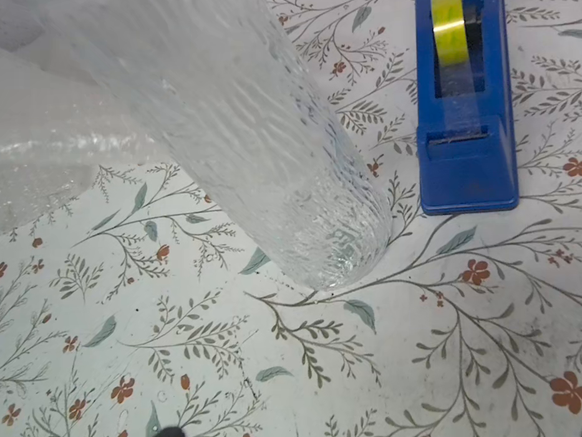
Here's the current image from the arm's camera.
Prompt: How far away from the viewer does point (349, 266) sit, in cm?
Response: Roughly 25.3 cm from the viewpoint.

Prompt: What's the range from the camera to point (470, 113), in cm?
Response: Around 20.6 cm.

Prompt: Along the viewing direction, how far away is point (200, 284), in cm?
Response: About 32.7 cm from the camera.

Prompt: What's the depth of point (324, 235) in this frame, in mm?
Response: Its depth is about 224 mm.

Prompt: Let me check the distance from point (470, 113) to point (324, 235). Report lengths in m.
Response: Approximately 0.098 m.

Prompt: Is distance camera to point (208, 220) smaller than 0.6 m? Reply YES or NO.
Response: YES.

